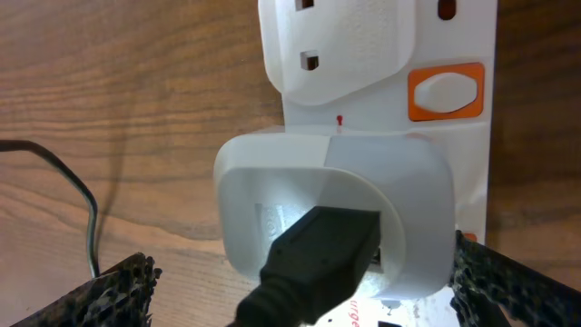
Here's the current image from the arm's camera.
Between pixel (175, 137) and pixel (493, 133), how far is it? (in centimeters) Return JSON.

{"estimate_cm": 15}

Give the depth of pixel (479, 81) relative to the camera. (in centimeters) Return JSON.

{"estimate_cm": 8}

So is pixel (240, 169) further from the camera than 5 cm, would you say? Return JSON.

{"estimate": true}

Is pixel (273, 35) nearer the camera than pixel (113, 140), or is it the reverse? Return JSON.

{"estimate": "pixel (273, 35)"}

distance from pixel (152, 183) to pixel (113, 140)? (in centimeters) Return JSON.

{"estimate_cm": 4}

